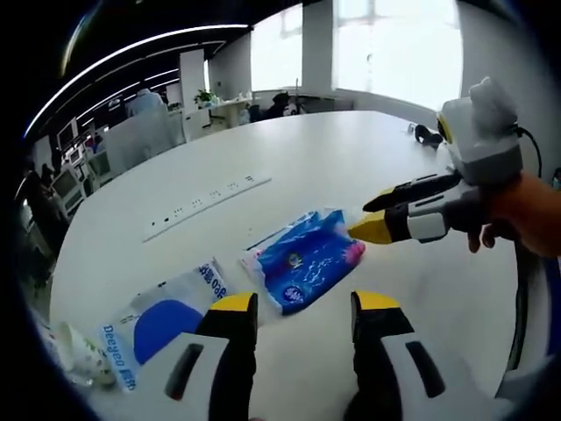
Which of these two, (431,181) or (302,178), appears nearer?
(431,181)

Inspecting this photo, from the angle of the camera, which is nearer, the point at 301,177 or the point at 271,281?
the point at 271,281

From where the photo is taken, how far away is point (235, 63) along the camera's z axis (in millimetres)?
3438

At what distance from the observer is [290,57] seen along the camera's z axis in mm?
2412

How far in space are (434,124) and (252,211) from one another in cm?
218.2

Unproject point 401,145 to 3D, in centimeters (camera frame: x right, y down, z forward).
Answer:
(42.3, -28.9, 63.2)

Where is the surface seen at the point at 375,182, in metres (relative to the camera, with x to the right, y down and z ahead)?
(0.173, -0.074, 0.384)

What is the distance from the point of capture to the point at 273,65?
275.5cm

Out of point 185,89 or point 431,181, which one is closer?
point 431,181

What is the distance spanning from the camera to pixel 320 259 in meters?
0.21

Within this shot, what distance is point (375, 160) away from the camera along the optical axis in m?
0.49

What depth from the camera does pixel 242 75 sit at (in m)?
3.50

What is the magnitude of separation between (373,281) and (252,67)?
473.9 centimetres

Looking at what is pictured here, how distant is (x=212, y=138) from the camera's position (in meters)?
0.70

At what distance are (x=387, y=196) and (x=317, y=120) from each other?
84.2cm

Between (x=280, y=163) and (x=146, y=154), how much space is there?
2.891 ft

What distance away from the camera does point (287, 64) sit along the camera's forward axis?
2.55 m

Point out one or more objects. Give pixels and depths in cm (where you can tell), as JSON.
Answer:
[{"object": "white power strip", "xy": [206, 205], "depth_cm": 32.4}, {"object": "crumpled wrapper", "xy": [74, 351]}, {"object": "clear bag", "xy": [162, 316]}, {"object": "blue pack", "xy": [302, 259], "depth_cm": 21.5}]
